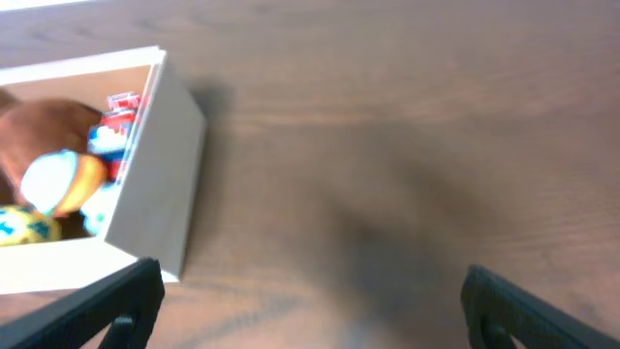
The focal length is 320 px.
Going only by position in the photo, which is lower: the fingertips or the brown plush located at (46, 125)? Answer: The fingertips
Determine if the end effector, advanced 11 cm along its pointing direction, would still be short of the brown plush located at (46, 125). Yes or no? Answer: Yes
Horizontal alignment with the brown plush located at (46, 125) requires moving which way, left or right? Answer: Left
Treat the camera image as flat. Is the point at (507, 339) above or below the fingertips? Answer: Below
